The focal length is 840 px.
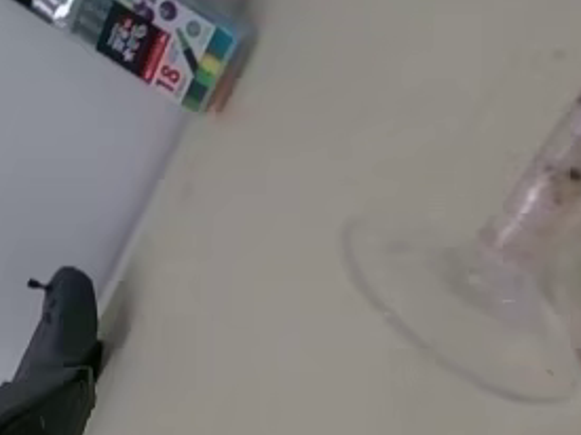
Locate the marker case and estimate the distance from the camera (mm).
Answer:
[125,9], 585 mm

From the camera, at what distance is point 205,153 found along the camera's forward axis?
61.0 centimetres

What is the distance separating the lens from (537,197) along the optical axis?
0.186 meters

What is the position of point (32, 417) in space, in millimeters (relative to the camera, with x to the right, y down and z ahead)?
(-25, 19, 79)

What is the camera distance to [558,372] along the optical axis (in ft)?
0.664

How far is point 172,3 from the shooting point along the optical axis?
57.3cm

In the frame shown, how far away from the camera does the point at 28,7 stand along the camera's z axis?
2.022ft

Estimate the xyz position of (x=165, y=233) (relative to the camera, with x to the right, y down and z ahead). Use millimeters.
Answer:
(-94, 13, 634)

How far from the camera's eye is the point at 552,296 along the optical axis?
21.5cm

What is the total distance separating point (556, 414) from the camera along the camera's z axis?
0.197 m

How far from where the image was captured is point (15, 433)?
0.075m
